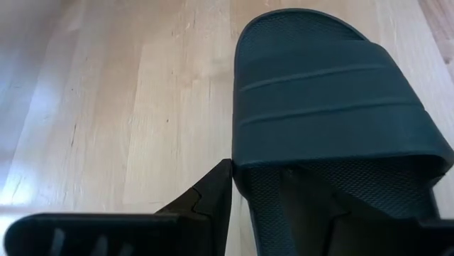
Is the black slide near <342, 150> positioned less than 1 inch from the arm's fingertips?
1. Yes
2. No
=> 2.
